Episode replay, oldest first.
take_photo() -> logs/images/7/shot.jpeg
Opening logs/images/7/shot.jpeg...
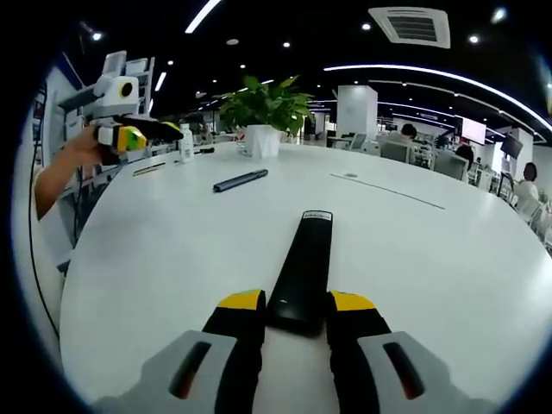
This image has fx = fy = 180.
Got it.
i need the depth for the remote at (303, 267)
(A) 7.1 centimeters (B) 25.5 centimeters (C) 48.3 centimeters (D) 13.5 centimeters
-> D
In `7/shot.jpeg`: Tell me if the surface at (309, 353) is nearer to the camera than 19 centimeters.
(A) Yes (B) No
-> A
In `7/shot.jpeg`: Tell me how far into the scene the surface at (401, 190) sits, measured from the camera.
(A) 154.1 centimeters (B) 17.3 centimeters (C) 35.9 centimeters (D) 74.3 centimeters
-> C
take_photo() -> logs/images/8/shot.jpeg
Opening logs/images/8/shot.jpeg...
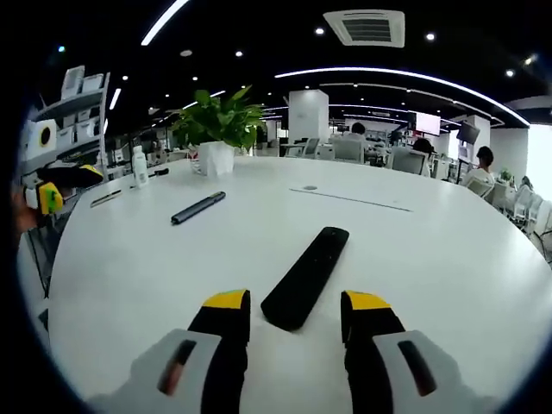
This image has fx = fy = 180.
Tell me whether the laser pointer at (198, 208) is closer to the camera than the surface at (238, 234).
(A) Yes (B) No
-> B
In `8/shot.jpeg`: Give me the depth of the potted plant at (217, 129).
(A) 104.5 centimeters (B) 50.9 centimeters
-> B
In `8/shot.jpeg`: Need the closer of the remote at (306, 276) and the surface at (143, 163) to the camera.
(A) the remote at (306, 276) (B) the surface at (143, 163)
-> A
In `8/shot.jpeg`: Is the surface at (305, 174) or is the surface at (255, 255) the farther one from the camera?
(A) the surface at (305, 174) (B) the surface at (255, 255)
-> A
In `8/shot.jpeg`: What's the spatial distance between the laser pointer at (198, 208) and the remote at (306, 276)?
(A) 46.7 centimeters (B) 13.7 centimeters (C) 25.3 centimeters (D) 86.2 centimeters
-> C
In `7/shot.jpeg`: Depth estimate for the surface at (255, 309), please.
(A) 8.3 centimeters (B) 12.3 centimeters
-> A
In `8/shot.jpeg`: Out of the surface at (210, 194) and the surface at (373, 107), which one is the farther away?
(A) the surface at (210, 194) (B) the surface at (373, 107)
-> B
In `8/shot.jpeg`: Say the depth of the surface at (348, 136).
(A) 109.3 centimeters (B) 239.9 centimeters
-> B
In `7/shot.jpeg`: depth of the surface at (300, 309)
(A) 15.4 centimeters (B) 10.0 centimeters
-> B
